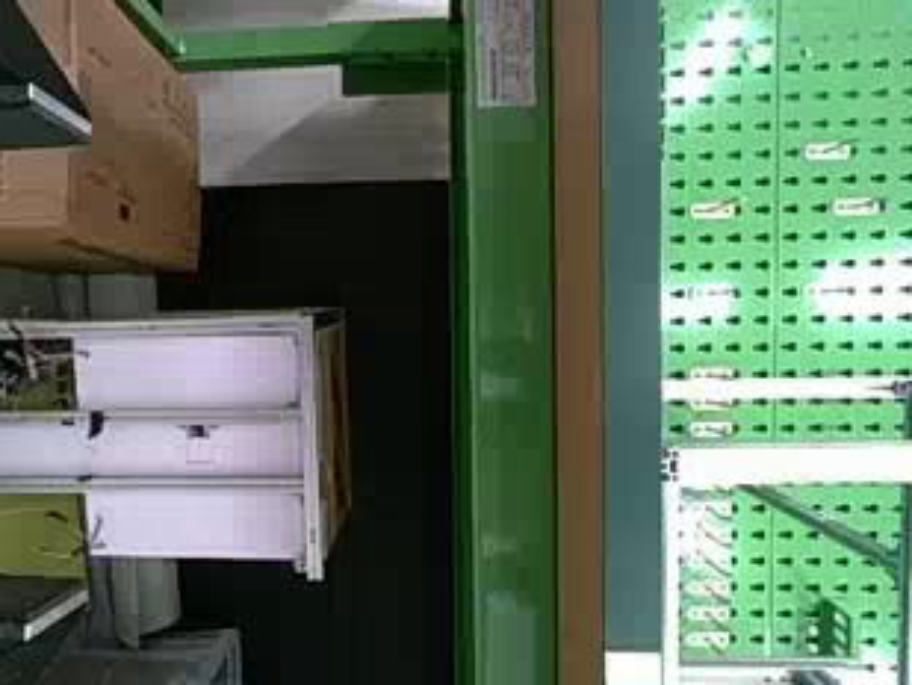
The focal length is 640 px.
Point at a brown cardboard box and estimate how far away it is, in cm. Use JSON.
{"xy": [81, 208], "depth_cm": 74.6}
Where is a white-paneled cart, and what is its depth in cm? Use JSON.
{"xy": [172, 417], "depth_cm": 87.0}
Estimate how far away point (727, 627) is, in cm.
118.9
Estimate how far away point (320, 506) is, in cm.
87.2
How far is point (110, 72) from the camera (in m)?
0.809
